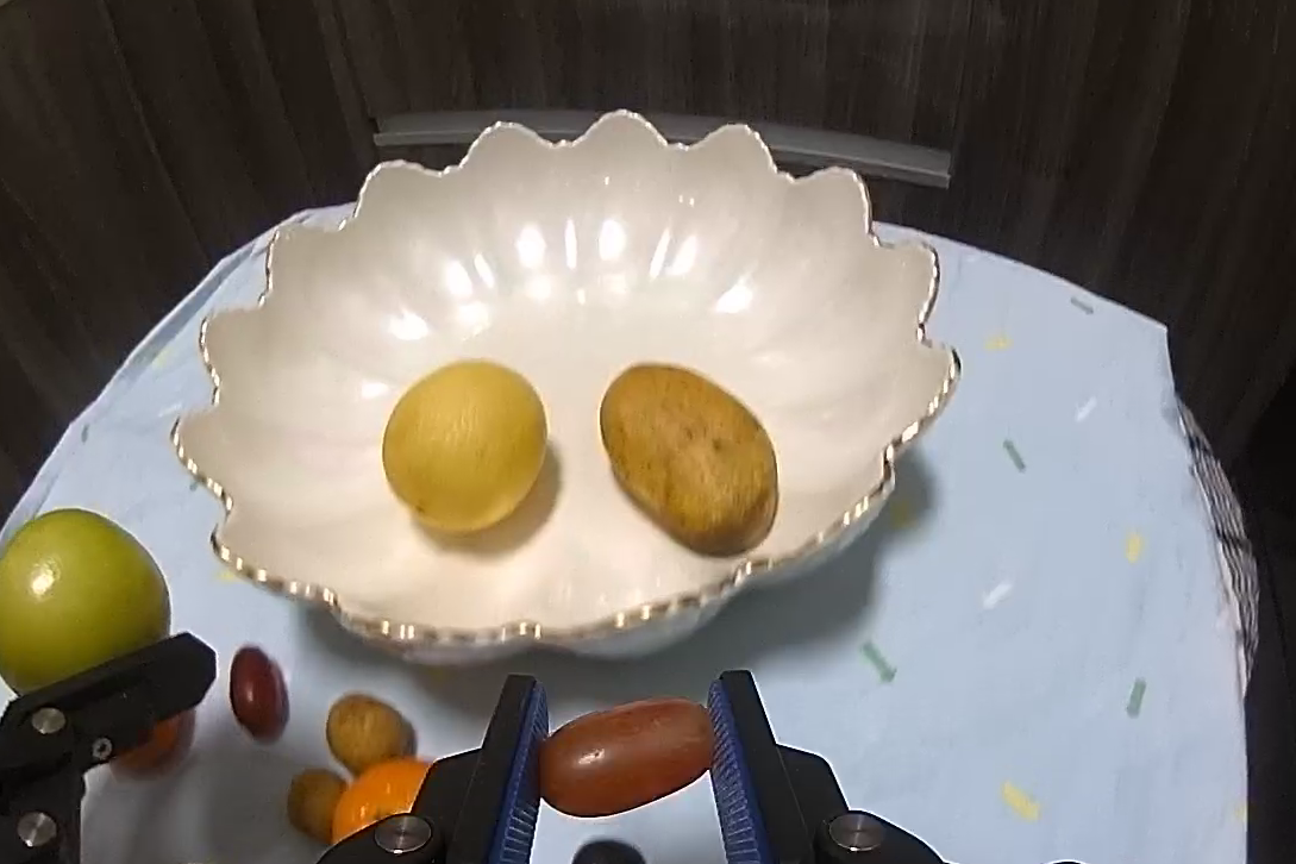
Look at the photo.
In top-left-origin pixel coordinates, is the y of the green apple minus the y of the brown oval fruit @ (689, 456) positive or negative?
positive

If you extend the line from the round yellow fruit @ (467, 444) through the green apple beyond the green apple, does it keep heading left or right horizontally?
left

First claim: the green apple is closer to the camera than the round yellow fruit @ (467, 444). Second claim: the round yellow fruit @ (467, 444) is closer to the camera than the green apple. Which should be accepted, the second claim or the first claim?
the first claim

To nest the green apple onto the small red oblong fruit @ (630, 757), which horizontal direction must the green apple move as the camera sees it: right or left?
right

